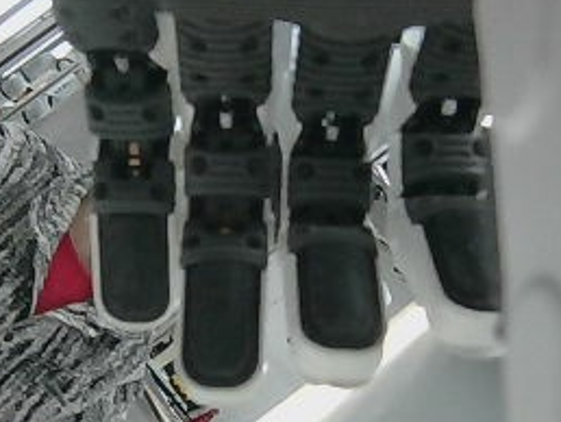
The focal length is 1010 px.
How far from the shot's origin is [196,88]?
0.561 feet

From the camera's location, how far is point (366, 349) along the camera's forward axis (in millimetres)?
182

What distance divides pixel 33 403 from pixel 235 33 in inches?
47.54

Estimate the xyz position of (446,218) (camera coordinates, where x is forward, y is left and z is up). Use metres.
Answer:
(0.181, -0.029, -0.001)

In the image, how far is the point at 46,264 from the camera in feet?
4.25

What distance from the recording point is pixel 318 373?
18.7cm

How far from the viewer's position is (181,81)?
171mm

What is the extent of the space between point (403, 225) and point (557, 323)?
11.2 cm

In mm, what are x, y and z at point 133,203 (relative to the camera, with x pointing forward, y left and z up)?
(193, 28, 1)

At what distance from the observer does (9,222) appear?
127.2 cm

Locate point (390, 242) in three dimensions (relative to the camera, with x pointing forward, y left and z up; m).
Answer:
(0.193, -0.021, -0.006)

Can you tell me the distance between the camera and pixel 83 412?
132.9cm

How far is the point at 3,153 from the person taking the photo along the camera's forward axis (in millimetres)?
1268

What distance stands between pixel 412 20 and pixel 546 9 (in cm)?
2.3

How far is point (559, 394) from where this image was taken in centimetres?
7.6
